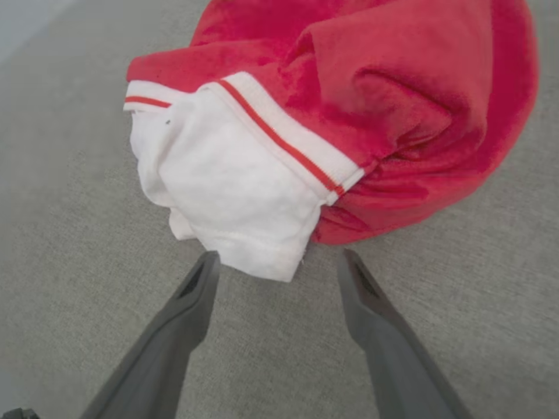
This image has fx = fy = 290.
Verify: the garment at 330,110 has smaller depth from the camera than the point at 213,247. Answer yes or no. yes
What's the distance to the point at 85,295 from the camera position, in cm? 17.4 cm or so.
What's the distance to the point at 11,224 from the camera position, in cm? Its depth is about 21.1 cm.
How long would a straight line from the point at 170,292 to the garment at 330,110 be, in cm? Close to 12.9 cm.
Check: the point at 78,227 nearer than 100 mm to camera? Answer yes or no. no
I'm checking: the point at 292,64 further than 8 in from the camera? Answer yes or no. no
